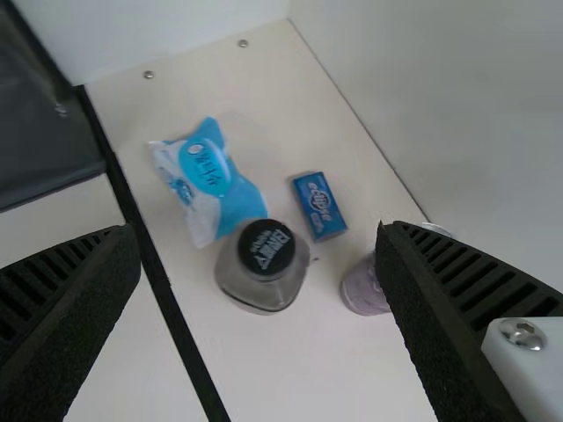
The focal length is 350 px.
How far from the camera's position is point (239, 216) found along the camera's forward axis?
0.373 metres

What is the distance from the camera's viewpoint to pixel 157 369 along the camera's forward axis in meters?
0.339

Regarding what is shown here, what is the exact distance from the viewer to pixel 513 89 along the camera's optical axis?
10.51 inches

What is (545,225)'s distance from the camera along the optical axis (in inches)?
11.61

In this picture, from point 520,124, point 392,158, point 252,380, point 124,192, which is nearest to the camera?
point 520,124

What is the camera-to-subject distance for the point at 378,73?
39.7 cm

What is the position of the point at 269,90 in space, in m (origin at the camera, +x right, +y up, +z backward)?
(-0.017, 0.165, -0.471)

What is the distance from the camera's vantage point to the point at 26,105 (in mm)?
287

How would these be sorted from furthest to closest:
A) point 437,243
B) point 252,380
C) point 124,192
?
point 124,192
point 252,380
point 437,243

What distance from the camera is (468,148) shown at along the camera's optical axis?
33.1cm

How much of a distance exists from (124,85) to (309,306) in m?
0.366

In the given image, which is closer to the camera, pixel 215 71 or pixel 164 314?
pixel 164 314

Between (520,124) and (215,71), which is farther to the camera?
(215,71)

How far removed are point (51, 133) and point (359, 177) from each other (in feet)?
1.107

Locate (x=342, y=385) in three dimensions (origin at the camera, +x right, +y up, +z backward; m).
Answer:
(0.062, -0.179, -0.351)

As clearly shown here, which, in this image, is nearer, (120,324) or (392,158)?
(120,324)

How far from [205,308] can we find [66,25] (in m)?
0.344

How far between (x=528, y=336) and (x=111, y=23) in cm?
48.0

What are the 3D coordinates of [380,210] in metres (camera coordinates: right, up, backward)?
(0.121, 0.000, -0.425)

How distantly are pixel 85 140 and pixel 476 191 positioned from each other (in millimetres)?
405

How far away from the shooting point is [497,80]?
10.83 inches

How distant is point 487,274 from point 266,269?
15.1 cm

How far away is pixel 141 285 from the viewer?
36.6 centimetres
